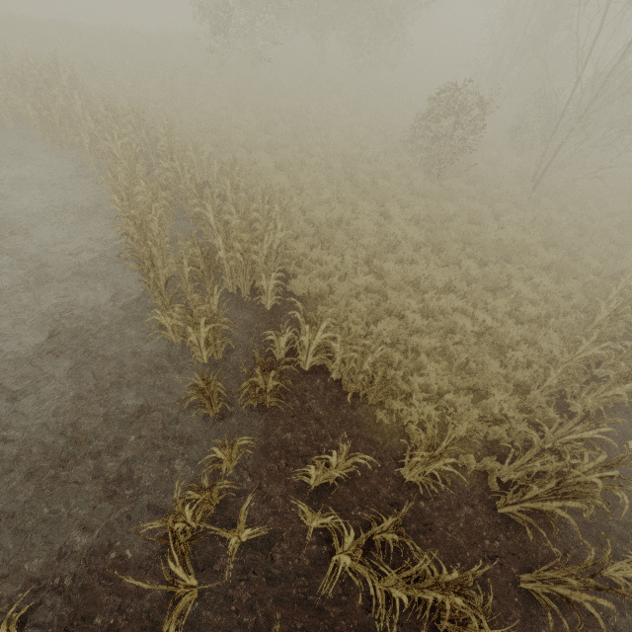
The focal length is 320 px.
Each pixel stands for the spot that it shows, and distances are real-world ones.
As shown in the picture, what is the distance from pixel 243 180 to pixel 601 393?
386 inches

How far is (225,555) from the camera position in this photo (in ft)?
14.9

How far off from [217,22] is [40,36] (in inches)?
378

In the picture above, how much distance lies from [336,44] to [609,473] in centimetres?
3317

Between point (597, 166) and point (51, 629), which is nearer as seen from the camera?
point (51, 629)

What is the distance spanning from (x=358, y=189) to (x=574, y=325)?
7722 mm

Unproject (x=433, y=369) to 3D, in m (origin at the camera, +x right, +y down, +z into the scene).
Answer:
(2.45, 1.13, 6.61)

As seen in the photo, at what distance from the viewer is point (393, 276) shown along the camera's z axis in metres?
8.32

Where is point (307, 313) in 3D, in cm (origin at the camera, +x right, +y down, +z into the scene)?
(-14, -4, 540)

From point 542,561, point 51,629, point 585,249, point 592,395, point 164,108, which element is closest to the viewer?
point 51,629

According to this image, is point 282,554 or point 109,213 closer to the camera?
point 282,554

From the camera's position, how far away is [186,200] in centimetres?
881

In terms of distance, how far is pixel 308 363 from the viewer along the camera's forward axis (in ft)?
21.1

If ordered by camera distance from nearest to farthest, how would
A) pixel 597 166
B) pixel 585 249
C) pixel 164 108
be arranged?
1. pixel 585 249
2. pixel 164 108
3. pixel 597 166

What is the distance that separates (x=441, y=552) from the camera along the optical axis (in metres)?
4.90

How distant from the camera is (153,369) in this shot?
6246 mm

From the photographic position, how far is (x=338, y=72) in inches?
791

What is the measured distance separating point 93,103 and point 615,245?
19.5 m

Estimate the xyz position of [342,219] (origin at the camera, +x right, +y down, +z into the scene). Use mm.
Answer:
(864, -3180, 10438)

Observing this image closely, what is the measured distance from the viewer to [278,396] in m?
6.20

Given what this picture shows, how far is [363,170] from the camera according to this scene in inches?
467

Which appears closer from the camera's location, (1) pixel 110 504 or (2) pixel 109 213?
(1) pixel 110 504
